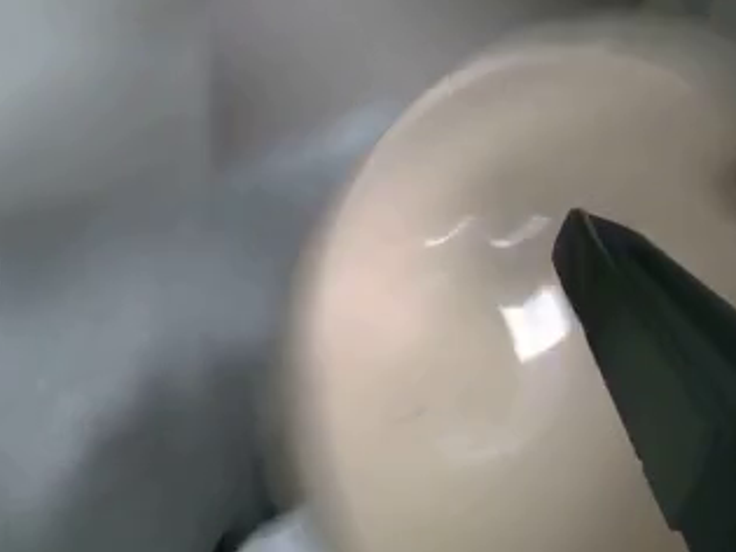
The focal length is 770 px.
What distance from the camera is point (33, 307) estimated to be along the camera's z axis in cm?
67.7

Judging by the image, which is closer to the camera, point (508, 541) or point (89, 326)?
point (508, 541)

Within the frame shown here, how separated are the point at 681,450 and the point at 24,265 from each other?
26.72 inches

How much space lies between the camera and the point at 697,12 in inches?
22.63

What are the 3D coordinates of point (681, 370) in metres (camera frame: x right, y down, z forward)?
(0.039, 0.012, 0.105)

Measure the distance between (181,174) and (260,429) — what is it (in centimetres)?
26.4

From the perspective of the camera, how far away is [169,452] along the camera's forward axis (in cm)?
69.6

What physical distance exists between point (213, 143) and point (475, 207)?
39.9 centimetres

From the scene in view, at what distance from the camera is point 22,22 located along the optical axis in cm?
32.5

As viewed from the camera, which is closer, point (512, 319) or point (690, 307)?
point (690, 307)

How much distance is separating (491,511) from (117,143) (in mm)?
389

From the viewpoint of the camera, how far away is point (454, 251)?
0.649 feet

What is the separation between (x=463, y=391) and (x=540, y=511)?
3.3 cm

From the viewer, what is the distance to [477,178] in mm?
194

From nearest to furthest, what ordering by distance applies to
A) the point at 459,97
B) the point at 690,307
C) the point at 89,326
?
the point at 690,307, the point at 459,97, the point at 89,326

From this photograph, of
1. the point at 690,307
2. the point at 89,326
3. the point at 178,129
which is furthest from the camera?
the point at 89,326

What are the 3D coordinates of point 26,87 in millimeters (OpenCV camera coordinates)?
(-182, -101, 379)

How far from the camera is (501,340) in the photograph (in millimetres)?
202

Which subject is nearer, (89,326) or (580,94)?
(580,94)

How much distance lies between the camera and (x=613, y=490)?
0.633 feet

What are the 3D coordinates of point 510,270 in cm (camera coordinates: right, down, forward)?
(3.5, -0.1, 20.2)

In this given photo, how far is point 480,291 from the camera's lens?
20.1 cm

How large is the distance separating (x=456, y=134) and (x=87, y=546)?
627mm
